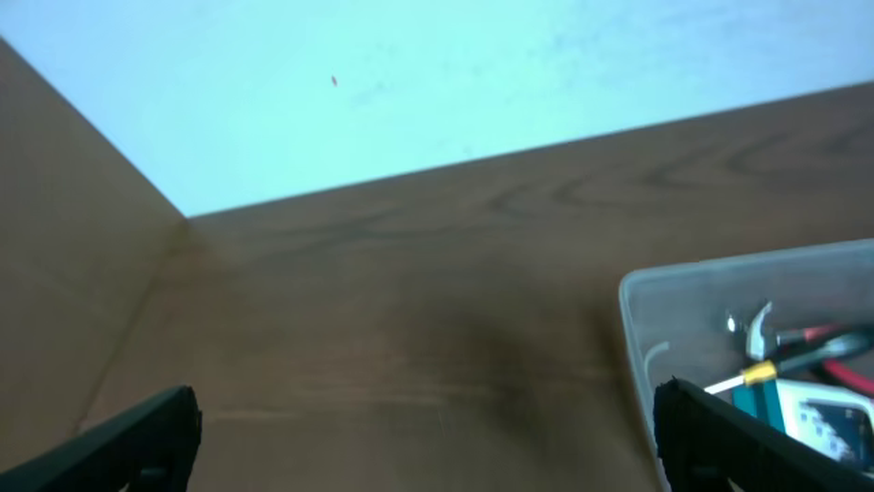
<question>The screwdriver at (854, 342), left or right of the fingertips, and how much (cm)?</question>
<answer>About 31.9 centimeters right, I think.</answer>
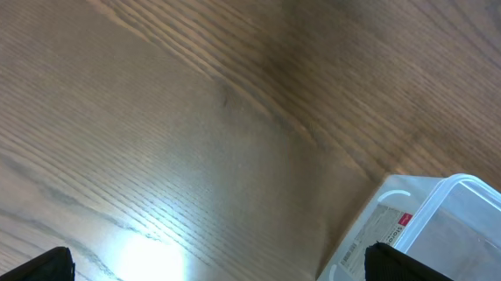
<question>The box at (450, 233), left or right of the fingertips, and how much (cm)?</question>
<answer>About 27.0 centimeters right, I think.</answer>
